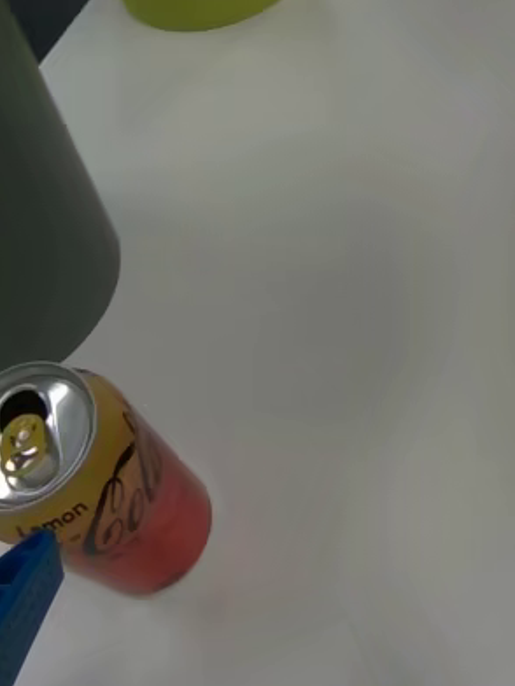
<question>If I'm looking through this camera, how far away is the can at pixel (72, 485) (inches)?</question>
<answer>8.9</answer>
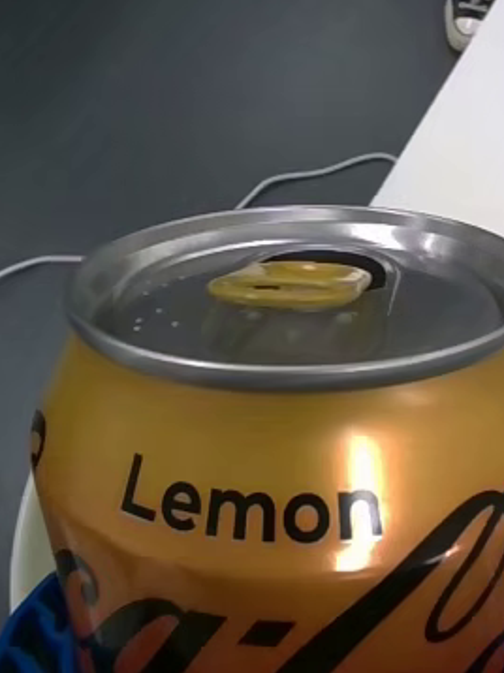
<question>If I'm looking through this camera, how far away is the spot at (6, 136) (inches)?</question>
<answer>59.3</answer>
